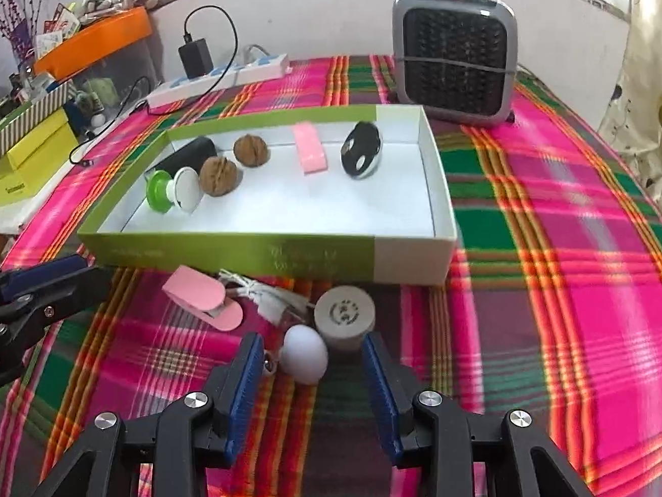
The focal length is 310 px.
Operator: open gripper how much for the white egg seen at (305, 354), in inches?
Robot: 0.8 inches.
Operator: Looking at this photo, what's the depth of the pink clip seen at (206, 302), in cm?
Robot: 14.1 centimetres.
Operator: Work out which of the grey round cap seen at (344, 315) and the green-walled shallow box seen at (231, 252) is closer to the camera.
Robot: The grey round cap.
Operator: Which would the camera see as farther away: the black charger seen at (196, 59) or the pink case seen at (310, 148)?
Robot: The black charger.
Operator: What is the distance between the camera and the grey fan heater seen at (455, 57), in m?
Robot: 0.204 metres.
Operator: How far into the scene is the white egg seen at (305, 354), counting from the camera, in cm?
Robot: 11.9 centimetres.
